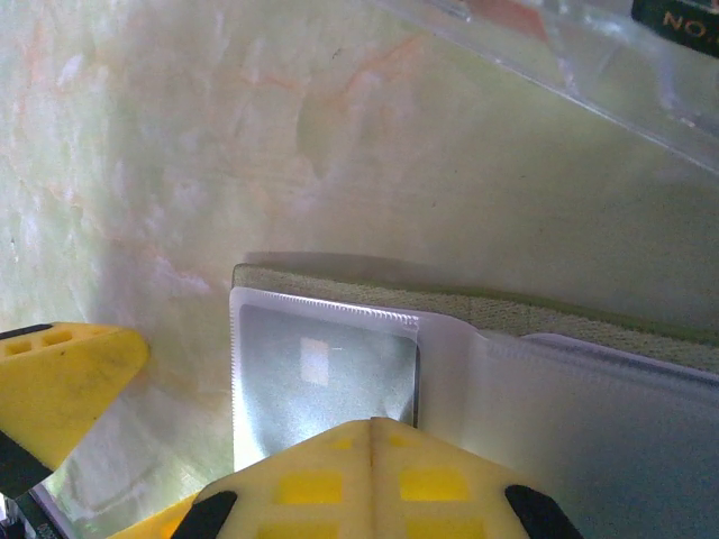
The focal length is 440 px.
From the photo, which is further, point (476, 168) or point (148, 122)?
point (148, 122)

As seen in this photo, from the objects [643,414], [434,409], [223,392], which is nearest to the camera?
[643,414]

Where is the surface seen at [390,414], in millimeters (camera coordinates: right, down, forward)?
(6, 32, 98)

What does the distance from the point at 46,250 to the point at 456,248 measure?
0.815 feet

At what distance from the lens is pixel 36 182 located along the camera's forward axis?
9.37 inches

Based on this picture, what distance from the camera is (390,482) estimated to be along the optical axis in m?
0.07

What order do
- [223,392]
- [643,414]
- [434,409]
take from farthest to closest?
[223,392]
[434,409]
[643,414]

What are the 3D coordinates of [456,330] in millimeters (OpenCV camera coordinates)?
(18, 12, 85)

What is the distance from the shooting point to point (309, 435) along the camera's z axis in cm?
11.4

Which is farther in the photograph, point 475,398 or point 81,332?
point 81,332

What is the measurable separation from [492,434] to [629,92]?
6.4cm

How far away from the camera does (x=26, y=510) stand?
315 mm

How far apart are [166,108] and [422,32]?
3.95 inches

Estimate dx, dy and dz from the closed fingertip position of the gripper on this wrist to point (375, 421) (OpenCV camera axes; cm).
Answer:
(0.1, -0.6, -0.5)

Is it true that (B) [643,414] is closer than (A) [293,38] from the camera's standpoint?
Yes

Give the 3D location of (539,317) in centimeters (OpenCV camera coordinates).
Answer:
(3.1, 0.8, 7.7)

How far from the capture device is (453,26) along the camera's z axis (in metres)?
0.09

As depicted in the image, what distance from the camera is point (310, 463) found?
72 mm

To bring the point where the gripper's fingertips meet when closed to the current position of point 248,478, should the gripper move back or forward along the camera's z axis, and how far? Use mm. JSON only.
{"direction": "back", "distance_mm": 25}

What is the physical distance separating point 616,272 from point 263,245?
9.0 cm

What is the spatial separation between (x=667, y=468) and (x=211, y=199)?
132 mm

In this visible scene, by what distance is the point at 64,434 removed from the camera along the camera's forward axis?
0.17 meters

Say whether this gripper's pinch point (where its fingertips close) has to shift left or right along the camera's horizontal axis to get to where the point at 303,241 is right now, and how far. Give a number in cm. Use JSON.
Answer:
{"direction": "left", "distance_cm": 1.7}

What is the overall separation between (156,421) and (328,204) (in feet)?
0.45

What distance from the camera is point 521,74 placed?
0.08m

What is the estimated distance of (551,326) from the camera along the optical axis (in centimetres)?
7.6

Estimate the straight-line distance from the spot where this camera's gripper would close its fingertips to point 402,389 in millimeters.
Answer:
13
